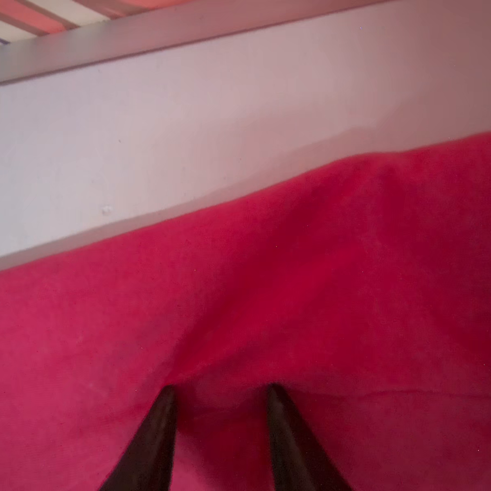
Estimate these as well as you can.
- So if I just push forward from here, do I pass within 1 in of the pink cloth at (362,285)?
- no
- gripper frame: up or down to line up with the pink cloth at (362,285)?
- up
